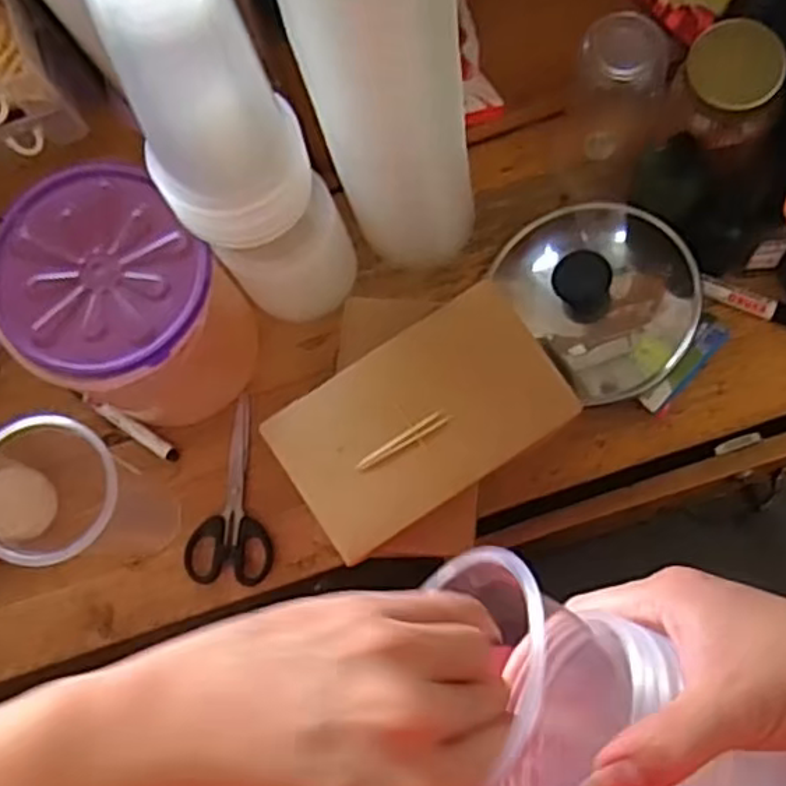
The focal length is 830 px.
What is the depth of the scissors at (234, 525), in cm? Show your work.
Edges: (250, 400), (186, 575)
True size across the line of sight ≈ 14.4 cm
Size in the image = √((250 − 186)² + (575 − 400)²) = 186 px
Distance from the camera = focal length × true size ÷ size in the image = 830 × 14.4 ÷ 186 = 64.3 cm
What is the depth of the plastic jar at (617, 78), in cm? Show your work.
Edges: (618, 11), (617, 159)
True size across the line of sight ≈ 10.9 cm
Size in the image = √((618 − 617)² + (159 − 11)²) = 148 px
Distance from the camera = focal length × true size ÷ size in the image = 830 × 10.9 ÷ 148 = 61.1 cm
